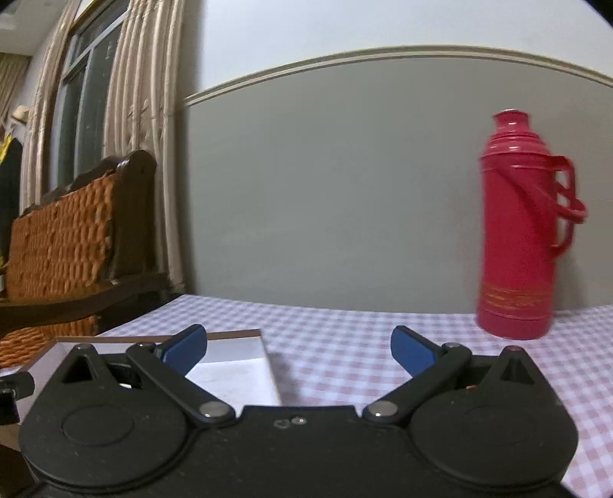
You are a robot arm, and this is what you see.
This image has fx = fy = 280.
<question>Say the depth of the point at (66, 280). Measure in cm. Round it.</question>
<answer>65cm</answer>
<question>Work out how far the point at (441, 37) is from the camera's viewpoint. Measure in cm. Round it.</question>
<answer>44cm</answer>
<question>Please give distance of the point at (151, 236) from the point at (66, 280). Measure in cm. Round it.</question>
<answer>34cm</answer>
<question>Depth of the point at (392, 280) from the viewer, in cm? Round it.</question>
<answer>56cm</answer>
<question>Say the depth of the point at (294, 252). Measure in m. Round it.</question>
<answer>0.63m</answer>
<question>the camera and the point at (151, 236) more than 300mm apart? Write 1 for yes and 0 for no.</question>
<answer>1</answer>
